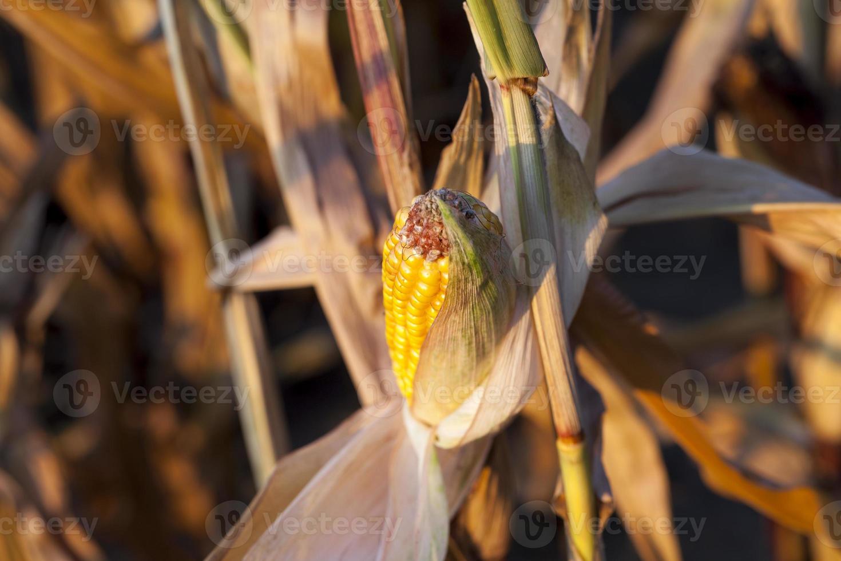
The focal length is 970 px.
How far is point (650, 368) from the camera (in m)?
0.726
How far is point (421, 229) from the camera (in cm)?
54.4
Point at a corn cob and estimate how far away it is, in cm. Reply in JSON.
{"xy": [420, 273], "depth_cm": 55.0}
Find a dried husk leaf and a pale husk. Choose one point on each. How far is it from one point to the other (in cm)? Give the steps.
Dried husk leaf: at (686, 431), depth ≈ 76.0 cm
Pale husk: at (464, 318), depth ≈ 56.1 cm
Gap in the image plane ≈ 20.6 cm
Depth gap = 76.0 - 56.1 = 19.9 cm
Distance = √(gap in the image plane² + depth gap²) = √(20.6² + 19.9²) = 28.6 cm
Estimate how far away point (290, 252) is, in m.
0.817
